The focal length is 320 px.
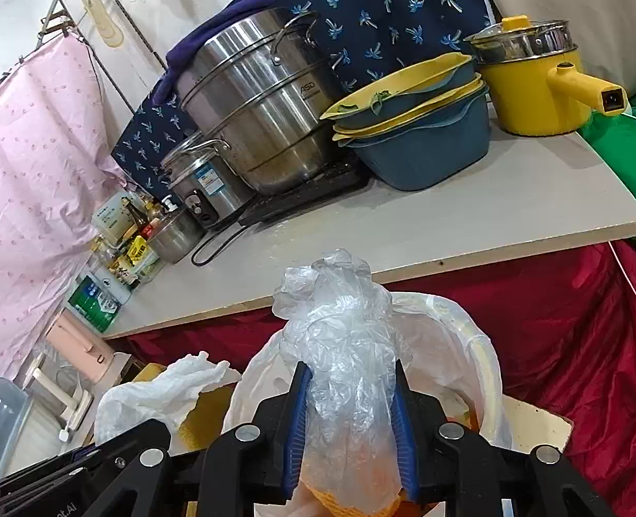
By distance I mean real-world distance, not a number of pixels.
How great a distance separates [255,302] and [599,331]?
0.577 meters

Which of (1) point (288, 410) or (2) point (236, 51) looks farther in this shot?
(2) point (236, 51)

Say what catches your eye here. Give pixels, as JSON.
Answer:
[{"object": "scrunched clear plastic bag", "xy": [342, 338]}]

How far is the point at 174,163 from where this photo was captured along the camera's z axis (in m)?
0.774

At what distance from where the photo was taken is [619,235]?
0.624ft

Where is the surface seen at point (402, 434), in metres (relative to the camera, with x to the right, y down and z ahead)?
(0.023, 0.049, 0.078)

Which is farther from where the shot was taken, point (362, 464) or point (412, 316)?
point (412, 316)

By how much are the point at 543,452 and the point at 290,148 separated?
54.1cm

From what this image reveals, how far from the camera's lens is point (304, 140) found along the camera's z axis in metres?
0.528

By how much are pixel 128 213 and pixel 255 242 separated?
0.942 m

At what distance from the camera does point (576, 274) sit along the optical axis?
35.1 cm

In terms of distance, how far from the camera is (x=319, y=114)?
1.707 feet

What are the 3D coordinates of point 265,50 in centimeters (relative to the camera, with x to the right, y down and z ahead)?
(-9.2, -33.6, 43.8)

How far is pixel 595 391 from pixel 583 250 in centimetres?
30.3

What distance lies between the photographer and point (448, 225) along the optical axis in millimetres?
325

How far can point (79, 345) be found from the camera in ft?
2.592

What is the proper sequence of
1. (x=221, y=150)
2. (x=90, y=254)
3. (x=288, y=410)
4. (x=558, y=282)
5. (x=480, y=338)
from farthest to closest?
(x=90, y=254) → (x=221, y=150) → (x=558, y=282) → (x=480, y=338) → (x=288, y=410)

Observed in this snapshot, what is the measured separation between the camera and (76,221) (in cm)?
105.9
